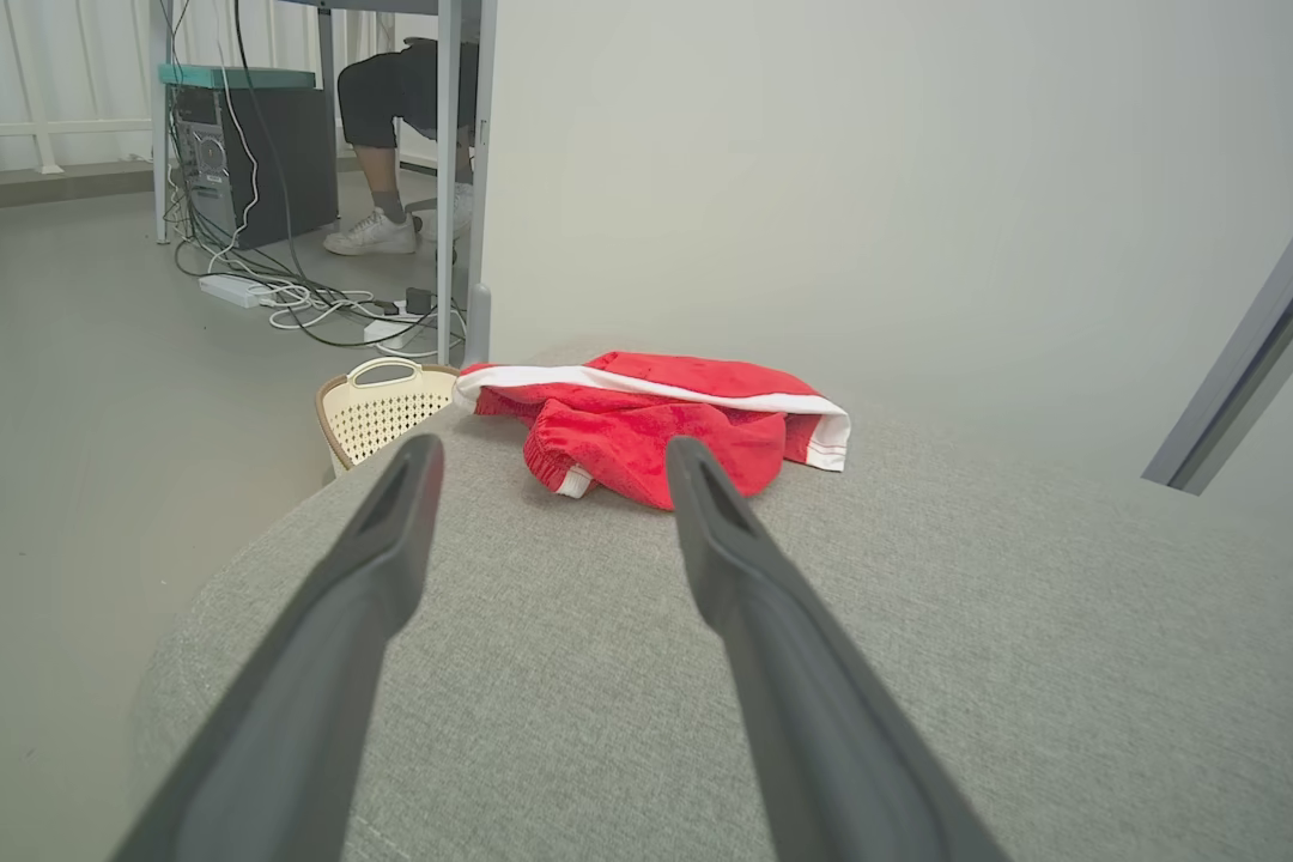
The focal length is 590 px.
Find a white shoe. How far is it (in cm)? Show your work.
Pixel: (375, 237)
Edge pixels: (331, 233), (413, 230)
Size in the image = √((413 − 331)² + (233 − 230)²) = 82 px
Actual size ≈ 27.1 cm
Distance = focal length × actual size ÷ size in the image = 590 × 27.1 ÷ 82 = 195.0 cm
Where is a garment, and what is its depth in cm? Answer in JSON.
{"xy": [603, 408], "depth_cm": 36.5}
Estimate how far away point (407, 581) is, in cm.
8.0
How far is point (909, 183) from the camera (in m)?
0.684
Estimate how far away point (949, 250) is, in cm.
69.0
